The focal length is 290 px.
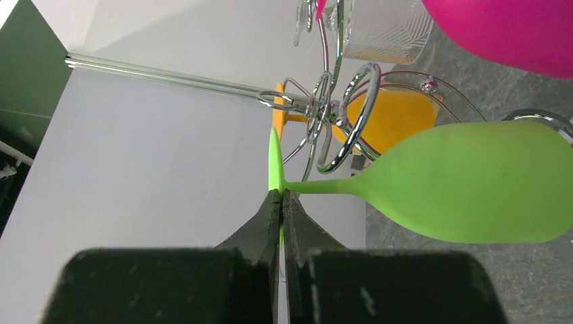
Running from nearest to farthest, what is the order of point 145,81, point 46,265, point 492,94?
point 492,94
point 46,265
point 145,81

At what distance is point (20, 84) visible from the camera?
1449mm

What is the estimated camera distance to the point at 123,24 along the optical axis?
2.526 ft

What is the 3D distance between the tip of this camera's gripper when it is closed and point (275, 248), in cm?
6.9

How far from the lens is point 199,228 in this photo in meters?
0.799

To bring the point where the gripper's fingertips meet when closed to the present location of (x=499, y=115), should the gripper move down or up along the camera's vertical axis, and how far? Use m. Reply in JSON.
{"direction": "up", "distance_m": 0.090}

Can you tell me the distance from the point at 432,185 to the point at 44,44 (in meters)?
1.726

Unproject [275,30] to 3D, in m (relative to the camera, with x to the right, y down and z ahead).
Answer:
(-0.025, -0.336, 0.734)

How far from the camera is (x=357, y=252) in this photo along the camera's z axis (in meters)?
0.034

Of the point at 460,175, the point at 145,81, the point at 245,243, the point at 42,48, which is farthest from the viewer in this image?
the point at 42,48

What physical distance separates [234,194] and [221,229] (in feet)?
0.347

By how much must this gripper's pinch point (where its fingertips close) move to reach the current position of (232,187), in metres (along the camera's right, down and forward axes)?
(-0.152, 0.056, 0.706)

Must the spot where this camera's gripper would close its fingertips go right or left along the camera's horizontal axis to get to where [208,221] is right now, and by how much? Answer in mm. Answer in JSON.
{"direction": "left", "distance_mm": 212}

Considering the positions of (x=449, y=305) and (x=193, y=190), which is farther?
(x=193, y=190)

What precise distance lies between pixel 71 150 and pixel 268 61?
1.970 feet

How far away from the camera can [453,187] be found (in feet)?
0.524

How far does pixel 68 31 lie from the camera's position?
31.60 inches

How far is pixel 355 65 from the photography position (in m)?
0.820

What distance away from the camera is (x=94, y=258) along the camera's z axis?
0.034m

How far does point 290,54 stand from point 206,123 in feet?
1.080

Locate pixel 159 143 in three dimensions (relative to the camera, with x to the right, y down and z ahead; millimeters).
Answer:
(-368, -58, 854)

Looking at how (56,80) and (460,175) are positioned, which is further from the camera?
(56,80)

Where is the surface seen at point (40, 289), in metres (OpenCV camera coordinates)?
(-0.576, 0.299, 0.682)

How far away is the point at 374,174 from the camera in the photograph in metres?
0.174

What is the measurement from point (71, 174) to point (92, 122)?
0.523 feet

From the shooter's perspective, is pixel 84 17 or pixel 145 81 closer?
pixel 84 17

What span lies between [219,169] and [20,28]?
3.989 ft
